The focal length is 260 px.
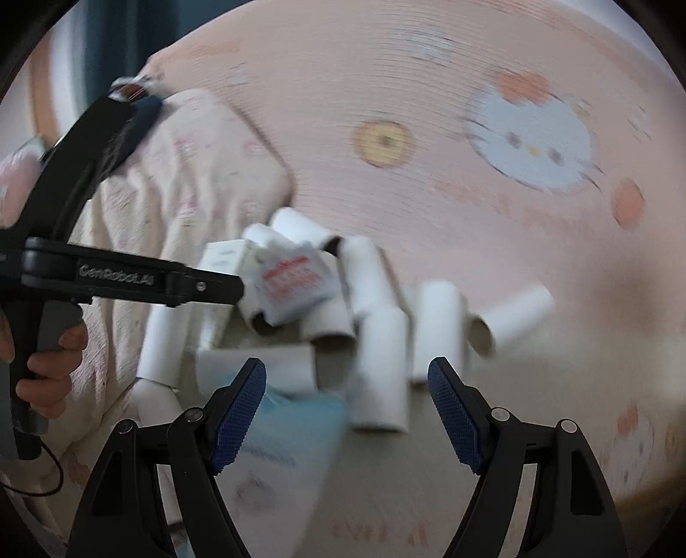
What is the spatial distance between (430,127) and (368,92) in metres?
0.088

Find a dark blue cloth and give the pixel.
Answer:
[142,115]

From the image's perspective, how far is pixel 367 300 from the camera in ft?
0.728

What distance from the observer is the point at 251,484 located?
0.116 meters

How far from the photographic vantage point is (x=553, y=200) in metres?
0.230

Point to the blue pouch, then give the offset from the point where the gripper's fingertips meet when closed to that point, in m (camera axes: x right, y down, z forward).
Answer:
[283, 442], offset (-0.038, 0.057, 0.010)

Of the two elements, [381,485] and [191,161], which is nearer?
[381,485]

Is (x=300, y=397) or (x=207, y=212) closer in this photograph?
(x=300, y=397)

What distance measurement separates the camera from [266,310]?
0.220 metres

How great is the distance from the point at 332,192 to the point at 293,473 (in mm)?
311

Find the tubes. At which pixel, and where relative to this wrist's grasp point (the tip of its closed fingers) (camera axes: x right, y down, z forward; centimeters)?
(382, 369), offset (2.7, 2.2, 5.4)

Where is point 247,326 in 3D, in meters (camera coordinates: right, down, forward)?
(-0.098, 0.038, 0.256)

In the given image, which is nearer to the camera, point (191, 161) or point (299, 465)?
point (299, 465)

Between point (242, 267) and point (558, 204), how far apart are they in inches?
14.72

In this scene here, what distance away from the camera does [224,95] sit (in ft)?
1.086

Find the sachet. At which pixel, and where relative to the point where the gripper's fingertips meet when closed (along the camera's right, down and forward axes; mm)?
[296, 283], offset (-43, -42, 101)

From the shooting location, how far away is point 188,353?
21.8 centimetres

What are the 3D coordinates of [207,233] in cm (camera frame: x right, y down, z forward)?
(-16.3, -6.7, 28.3)

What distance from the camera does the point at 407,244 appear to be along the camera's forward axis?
1.015 feet

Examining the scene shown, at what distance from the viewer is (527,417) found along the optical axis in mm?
171

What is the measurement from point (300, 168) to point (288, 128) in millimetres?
65
